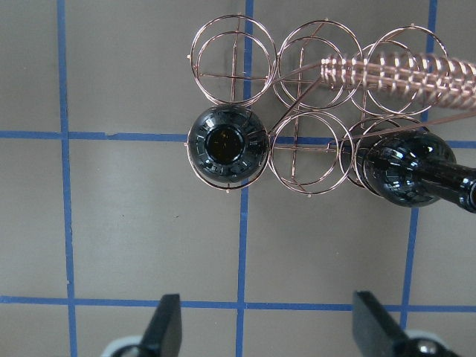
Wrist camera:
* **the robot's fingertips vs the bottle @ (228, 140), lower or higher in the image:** lower
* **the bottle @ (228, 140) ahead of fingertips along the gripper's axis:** 0.06 m
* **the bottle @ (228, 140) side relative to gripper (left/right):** left
